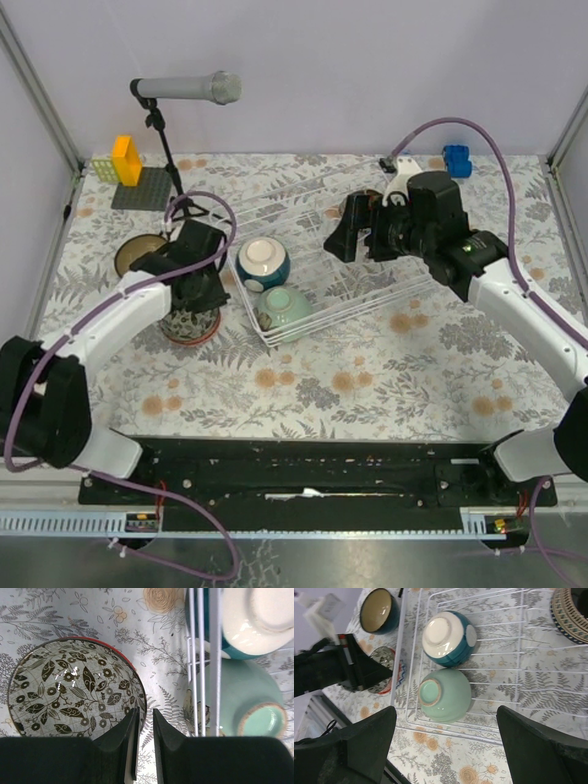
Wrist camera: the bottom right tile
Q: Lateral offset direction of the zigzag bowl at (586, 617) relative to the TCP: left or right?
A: My answer: right.
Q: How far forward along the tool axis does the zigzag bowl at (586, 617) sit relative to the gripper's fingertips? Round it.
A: I'd say 12 centimeters.
